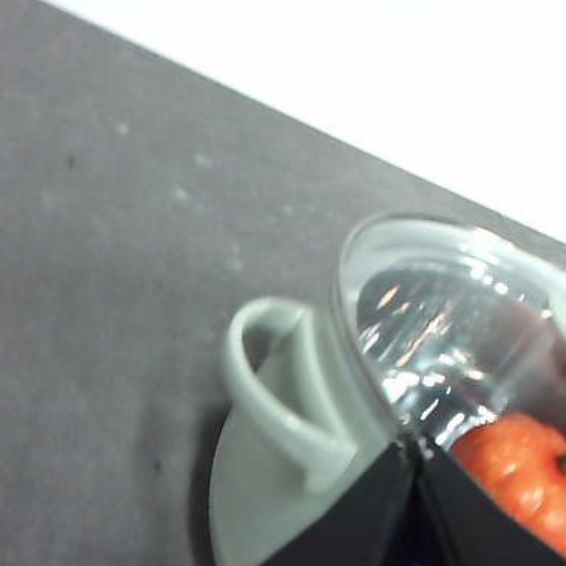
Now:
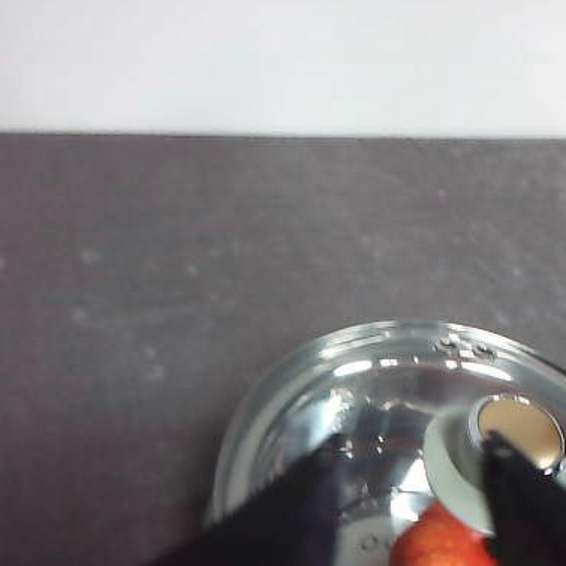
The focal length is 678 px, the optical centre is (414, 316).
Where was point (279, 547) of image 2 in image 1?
on the gripper
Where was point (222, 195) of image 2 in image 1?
[328, 175]
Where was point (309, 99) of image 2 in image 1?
[426, 139]
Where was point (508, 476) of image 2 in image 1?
on the gripper
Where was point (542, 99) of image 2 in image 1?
out of view
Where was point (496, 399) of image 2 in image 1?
out of view
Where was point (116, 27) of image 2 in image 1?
[296, 3]
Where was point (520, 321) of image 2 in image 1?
out of view
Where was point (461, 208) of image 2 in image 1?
hidden
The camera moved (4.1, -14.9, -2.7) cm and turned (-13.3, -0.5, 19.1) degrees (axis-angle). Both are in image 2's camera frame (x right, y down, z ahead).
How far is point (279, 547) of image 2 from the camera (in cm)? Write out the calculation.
Match in image 1: it moves with the camera, so can't triangulate
Depth by eye ≈ 8.9 cm
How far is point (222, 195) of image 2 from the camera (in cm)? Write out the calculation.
Match in image 1: (328, 175)
Lens distortion: small
With the camera's turn undone = (328, 175) rotated by (13.3, 0.5, -19.1) degrees = (256, 42)
Shift in y = 42 − 195 = -153 px
Pixels from centre = 42 − 316 = -274 px
Depth = (focal length × move down − pixels from centre × move ahead) / shift = (678 × (-14.9) − (-274) × (-2.7)) / (-153) = (-10102.2 − 739.8) / (-153) = -10842 / (-153) = 70.9 cm
